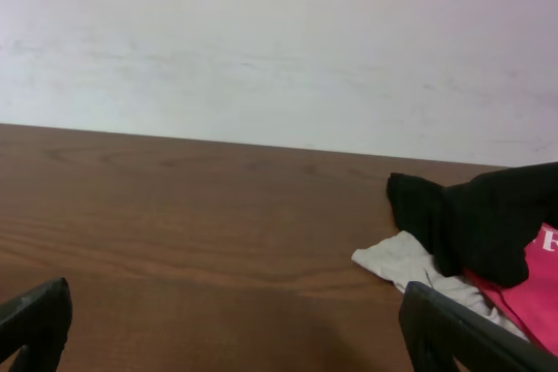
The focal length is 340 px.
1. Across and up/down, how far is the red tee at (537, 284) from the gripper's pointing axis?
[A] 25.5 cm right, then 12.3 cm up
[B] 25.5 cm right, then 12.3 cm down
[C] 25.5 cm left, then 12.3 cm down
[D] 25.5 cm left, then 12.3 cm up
[B]
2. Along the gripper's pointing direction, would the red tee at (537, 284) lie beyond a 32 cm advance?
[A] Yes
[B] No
[B]
